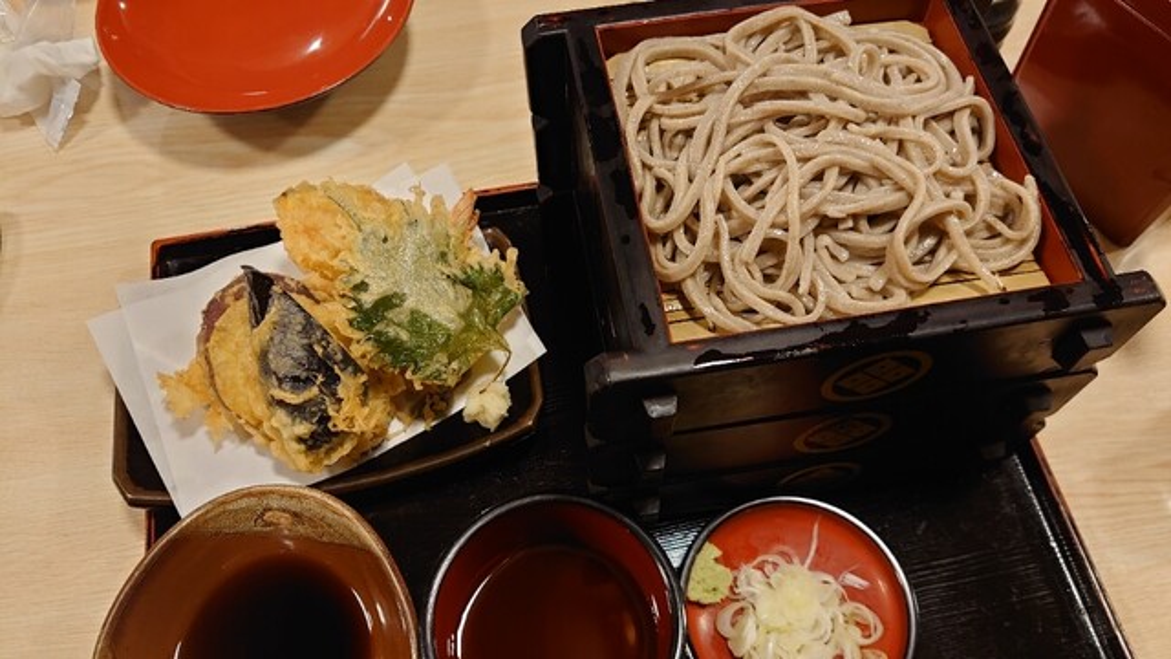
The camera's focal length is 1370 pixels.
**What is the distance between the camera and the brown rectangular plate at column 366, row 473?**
Approximately 0.594 m.

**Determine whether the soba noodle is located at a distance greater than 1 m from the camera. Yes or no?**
no

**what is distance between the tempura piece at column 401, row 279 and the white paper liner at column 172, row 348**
About 0.116 m, straight-line.

